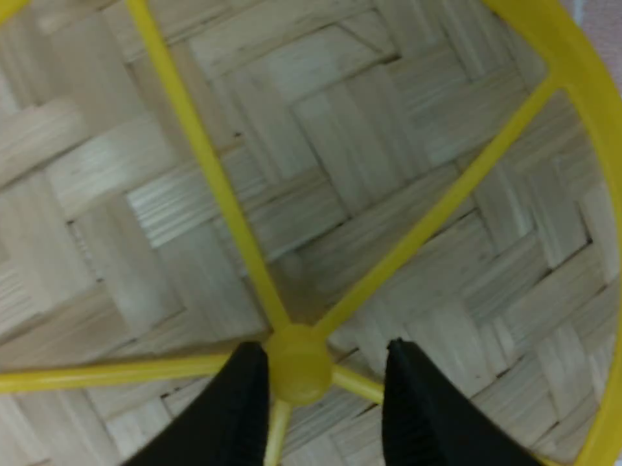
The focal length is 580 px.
depth of pixel (59,246)
Give it in mm. A rough figure will do. about 133mm
How far away from the viewer does the yellow hub at (297,367) sit (mm)? A rough figure will do. about 123mm
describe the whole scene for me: A close-up looks down on a tan woven surface with a yellow spoked frame lying across it. Thin spokes meet at a rounded knob near the bottom, and a thicker curved rim runs down the right side. Two dark, blurry gripper fingers reach in from the bottom edge on either side of the knob.
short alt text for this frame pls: Yellow spoked piece on woven surface
Which is at less depth: pixel (573,110) or pixel (191,55)? pixel (191,55)
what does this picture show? Two dark gripper fingers are at a round knob where the thin spokes of a yellow plastic-looking piece meet, over a woven bamboo-like surface.
Work out how far pixel (596,83) is from the camera's viewpoint. Give it in mm. A rough figure will do. about 160mm
